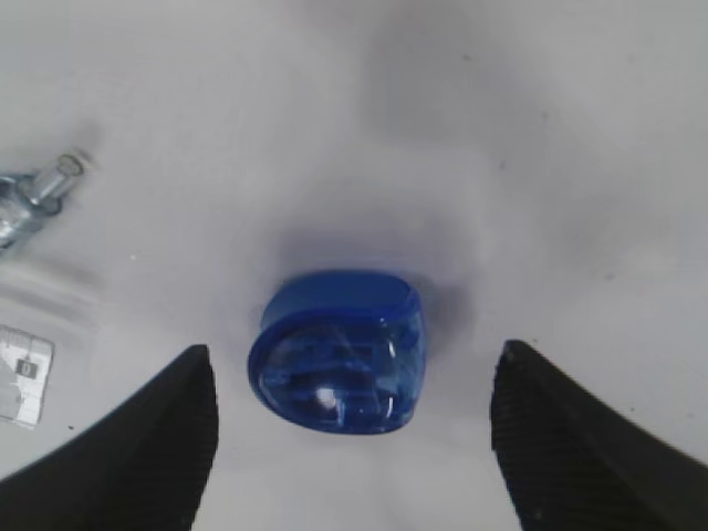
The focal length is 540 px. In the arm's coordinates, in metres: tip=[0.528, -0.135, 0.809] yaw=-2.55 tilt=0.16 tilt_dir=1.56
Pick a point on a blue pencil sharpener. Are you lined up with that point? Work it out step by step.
Blue pencil sharpener: at (337, 356)
Where the gripper would land: (350, 355)
Gap right in the image ≈ -0.003 m
Gap up in the image ≈ -0.001 m
Image right, in the arm's axes = (cos(yaw), sin(yaw)) = (cos(-2.55), sin(-2.55)) = (-0.830, -0.558)
Image up, in the arm's axes = (-sin(yaw), cos(yaw)) = (0.558, -0.830)
Move = gap right × image right + gap up × image up = -0.003 × (-0.830, -0.558) + (-0.001) × (0.558, -0.830) = (0.002, 0.003) m
New position = tip + move = (0.528, -0.135) + (0.002, 0.003) = (0.530, -0.132) m
Distance to move = √(0.002² + 0.003²) = 0.004 m
Lined up (within 0.02 m)? 0.004 < 0.02, so yes
